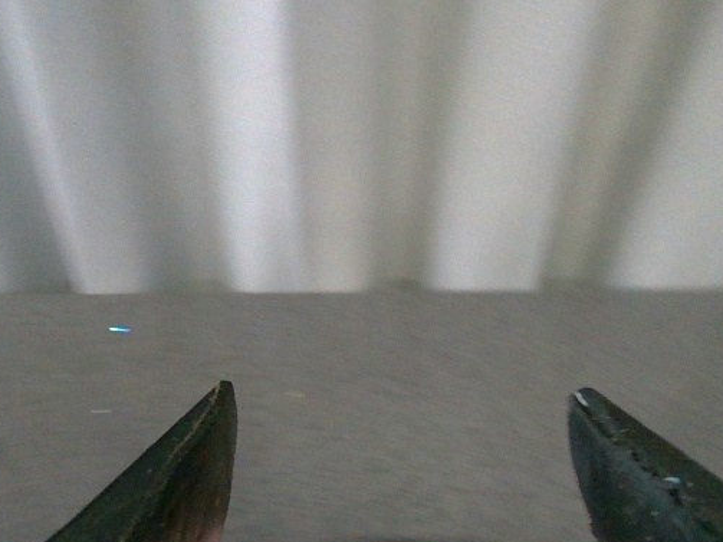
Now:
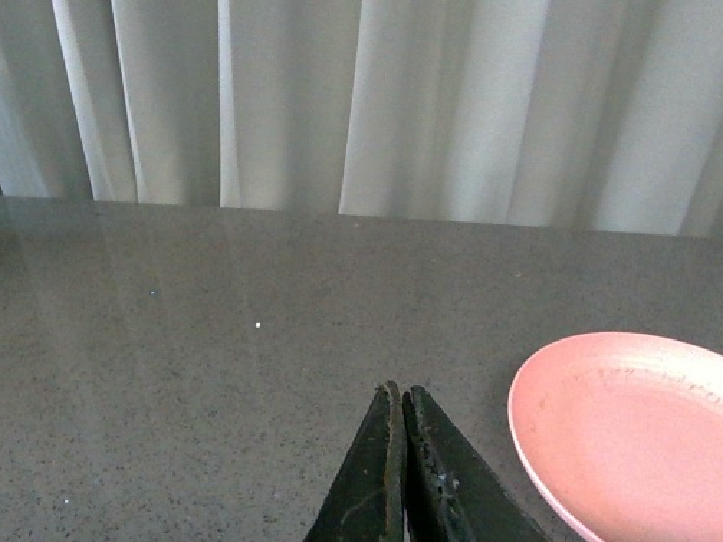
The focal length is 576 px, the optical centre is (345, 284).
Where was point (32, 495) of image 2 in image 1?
out of view
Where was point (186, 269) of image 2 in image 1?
out of view
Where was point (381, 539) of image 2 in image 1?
on the gripper
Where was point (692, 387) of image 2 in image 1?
out of view
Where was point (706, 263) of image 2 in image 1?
[555, 356]
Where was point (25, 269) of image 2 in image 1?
out of view
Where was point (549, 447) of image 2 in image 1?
out of view
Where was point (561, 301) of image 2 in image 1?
[337, 455]
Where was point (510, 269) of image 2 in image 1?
[282, 393]
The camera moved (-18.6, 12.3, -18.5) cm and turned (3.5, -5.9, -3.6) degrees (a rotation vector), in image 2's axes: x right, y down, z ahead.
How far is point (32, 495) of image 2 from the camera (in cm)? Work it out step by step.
In image 1: out of view, so can't triangulate
Depth ≈ 36.6 cm
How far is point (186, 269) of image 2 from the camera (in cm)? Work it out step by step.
In image 1: out of view, so can't triangulate
Depth ≈ 61.3 cm
